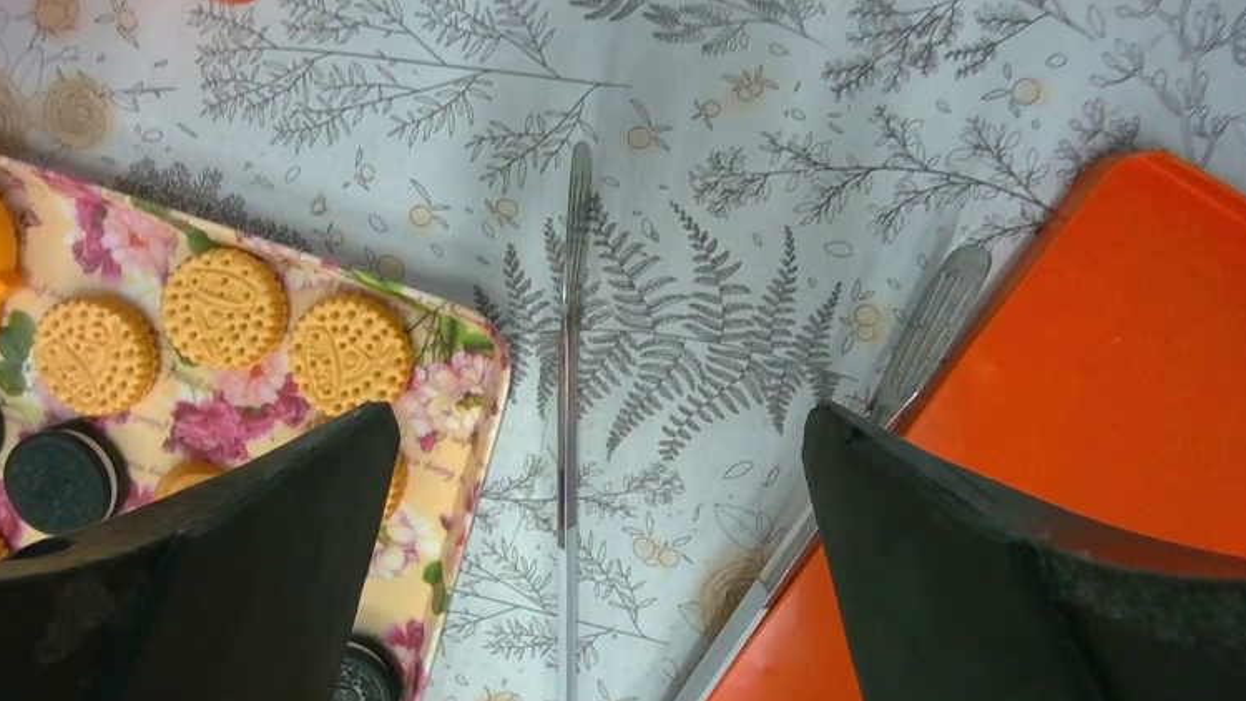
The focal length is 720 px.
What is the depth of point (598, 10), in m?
0.257
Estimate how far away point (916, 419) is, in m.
0.267
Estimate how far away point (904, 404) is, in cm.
26.9
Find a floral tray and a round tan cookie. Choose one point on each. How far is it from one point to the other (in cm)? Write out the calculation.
Floral tray: at (107, 243), depth ≈ 28.6 cm
Round tan cookie: at (223, 293), depth ≈ 27.3 cm
Offset in the image plane ≈ 5.8 cm
Depth offset = 28.6 − 27.3 = 1.3 cm
Straight-line distance = √(offset in the image plane² + depth offset²) = √(5.8² + 1.3²) = 5.9 cm
